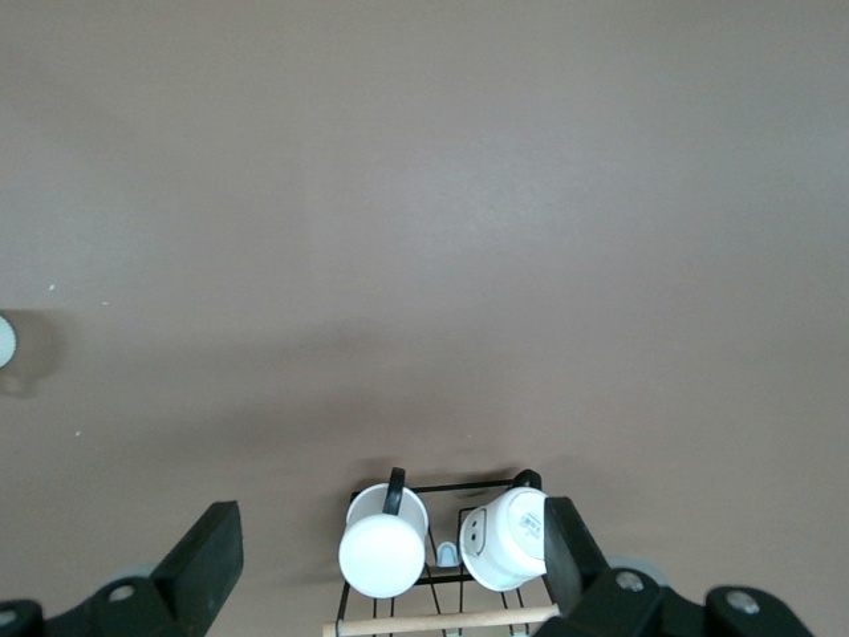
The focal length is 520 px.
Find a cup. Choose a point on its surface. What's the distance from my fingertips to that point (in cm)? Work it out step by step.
Where the fingertips would meet: at (394, 507), depth ≈ 16.4 cm
Cup: at (381, 547), depth ≈ 51.0 cm
Forward = object depth - fingertip depth = 51.0 - 16.4 = 34.6 cm
Right of the fingertips ≈ -3.5 cm
Down from the fingertips ≈ 16.6 cm
Straight-line distance = √(forward² + right² + down²) = √(34.6² + (-3.5)² + 16.6²) = 38.5 cm
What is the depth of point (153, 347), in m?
0.633
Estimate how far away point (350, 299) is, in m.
0.632
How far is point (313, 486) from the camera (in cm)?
66.1
